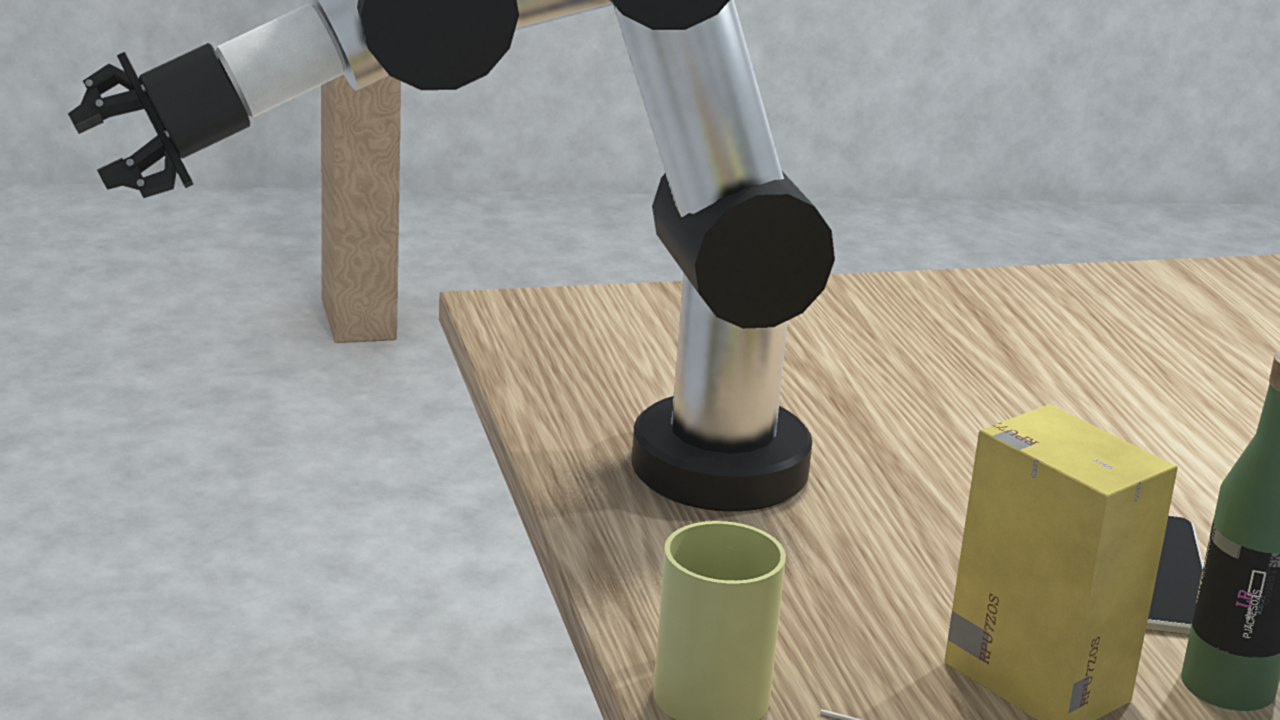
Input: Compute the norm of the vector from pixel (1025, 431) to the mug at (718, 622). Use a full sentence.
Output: The Euclidean distance from pixel (1025, 431) to the mug at (718, 622) measures 0.7 feet.
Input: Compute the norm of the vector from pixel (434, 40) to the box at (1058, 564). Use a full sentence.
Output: The Euclidean distance from pixel (434, 40) to the box at (1058, 564) measures 1.7 feet.
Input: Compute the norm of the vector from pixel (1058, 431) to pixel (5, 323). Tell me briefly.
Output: The Euclidean distance from pixel (1058, 431) to pixel (5, 323) measures 7.9 feet.
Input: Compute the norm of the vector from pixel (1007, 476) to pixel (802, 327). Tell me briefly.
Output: The Euclidean distance from pixel (1007, 476) to pixel (802, 327) measures 1.8 feet.
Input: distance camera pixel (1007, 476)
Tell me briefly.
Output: The photo places pixel (1007, 476) at a depth of 4.1 feet.
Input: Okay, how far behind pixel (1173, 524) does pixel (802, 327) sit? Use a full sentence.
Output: Along the optical axis, pixel (802, 327) is offset behind pixel (1173, 524) by 1.0 feet.
